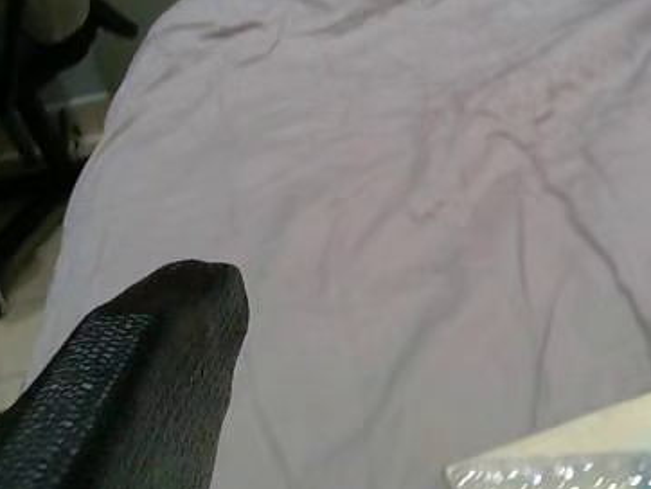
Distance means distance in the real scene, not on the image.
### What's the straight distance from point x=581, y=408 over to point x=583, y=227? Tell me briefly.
Point x=581, y=408 and point x=583, y=227 are 158 mm apart.

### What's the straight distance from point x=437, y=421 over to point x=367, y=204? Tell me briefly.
Point x=437, y=421 and point x=367, y=204 are 219 mm apart.

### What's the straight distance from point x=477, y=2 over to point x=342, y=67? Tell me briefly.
Point x=477, y=2 and point x=342, y=67 are 196 mm apart.

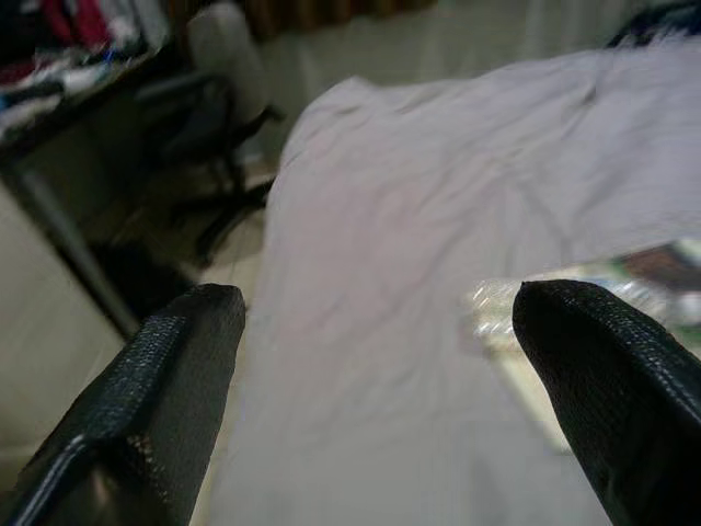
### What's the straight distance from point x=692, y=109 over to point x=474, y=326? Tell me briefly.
Point x=692, y=109 and point x=474, y=326 are 680 mm apart.

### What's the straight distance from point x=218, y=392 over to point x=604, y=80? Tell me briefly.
Point x=218, y=392 and point x=604, y=80 are 1083 mm apart.

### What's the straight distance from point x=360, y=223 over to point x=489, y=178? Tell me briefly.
Point x=360, y=223 and point x=489, y=178 are 217 mm apart.

